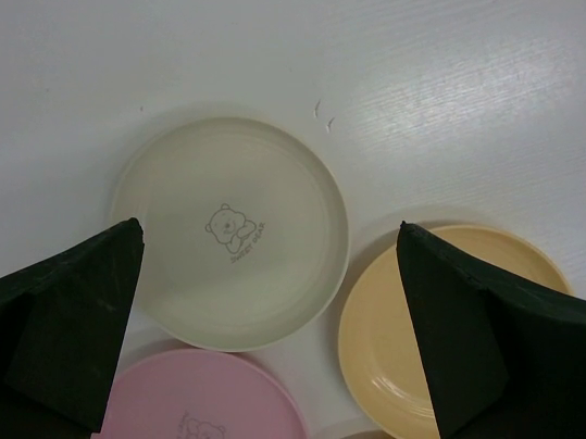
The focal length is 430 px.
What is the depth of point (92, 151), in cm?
36.7
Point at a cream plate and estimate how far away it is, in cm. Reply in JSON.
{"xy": [231, 233], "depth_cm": 36.7}
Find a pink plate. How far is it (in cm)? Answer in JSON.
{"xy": [200, 401], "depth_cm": 38.4}
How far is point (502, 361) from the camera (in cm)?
7.7
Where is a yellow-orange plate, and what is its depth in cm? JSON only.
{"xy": [396, 330], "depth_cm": 37.1}
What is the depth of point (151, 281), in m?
0.37
